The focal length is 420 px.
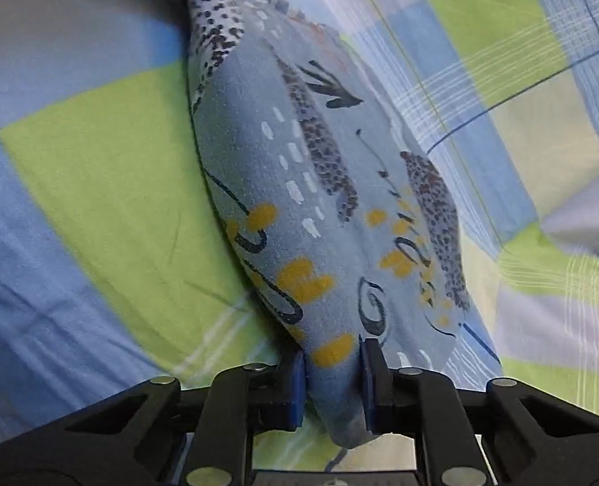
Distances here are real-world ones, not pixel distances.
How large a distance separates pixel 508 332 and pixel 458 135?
26.4cm

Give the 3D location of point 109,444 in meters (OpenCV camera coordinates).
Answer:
(-0.032, 0.033, 0.060)

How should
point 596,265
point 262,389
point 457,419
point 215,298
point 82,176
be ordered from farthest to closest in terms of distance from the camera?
point 596,265 > point 215,298 > point 82,176 > point 262,389 > point 457,419

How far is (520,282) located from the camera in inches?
19.40

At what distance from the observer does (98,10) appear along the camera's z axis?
0.502ft

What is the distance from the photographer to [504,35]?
478 millimetres

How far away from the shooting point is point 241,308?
14.9 cm

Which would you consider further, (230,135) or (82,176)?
(230,135)

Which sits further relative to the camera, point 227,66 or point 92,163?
point 227,66

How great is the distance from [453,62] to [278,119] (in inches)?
17.16

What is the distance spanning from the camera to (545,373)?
0.358m

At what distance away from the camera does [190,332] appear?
13.5cm

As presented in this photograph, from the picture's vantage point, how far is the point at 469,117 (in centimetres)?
51.9

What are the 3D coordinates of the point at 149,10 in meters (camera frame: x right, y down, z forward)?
(-0.074, -0.112, 0.179)

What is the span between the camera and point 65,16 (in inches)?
5.45

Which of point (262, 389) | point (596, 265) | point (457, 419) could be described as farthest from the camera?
point (596, 265)

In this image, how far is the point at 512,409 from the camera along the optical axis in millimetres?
71

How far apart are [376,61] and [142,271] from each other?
45.1 centimetres

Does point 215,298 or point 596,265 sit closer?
point 215,298

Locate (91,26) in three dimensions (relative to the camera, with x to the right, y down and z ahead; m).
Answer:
(-0.087, -0.089, 0.148)

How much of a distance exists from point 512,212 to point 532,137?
11.0 cm

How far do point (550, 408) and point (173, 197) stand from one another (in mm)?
133

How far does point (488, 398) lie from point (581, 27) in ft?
1.982
